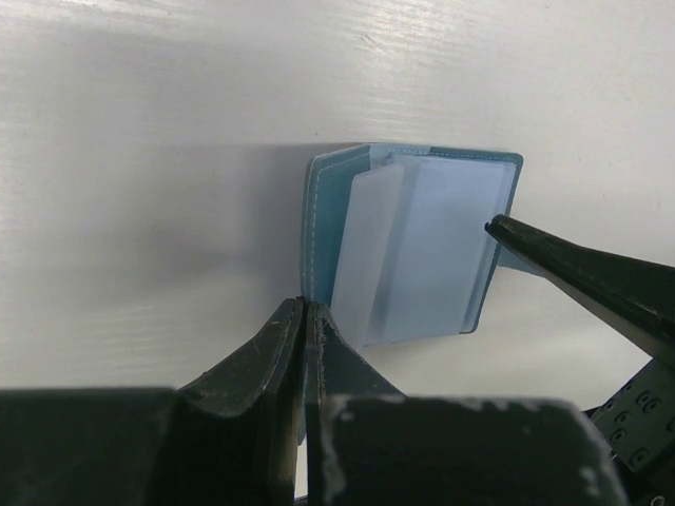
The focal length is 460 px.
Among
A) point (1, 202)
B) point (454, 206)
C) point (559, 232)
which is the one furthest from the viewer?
point (559, 232)

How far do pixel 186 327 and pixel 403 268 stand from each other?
0.104m

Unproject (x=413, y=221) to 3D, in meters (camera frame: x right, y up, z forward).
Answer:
(0.036, 0.014, 0.216)

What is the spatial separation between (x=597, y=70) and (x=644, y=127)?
0.214 feet

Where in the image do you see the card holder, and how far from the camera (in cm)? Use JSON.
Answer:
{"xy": [413, 248], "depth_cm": 22.2}

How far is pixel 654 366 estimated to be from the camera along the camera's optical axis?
0.558ft

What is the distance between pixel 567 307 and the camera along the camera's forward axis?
0.319m

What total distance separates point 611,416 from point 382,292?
104 mm

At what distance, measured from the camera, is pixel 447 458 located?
31 millimetres

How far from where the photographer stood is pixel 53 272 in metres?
0.156

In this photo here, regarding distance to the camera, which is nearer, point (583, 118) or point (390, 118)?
point (390, 118)

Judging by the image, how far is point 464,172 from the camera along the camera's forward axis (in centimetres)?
21.7

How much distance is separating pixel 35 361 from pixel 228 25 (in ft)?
0.456

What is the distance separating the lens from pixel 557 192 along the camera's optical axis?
267 mm

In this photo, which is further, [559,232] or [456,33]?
[559,232]

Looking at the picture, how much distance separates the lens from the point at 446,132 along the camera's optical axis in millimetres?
213

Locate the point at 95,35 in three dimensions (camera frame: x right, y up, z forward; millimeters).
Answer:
(-74, 66, 136)

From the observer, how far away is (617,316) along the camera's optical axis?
14.3cm
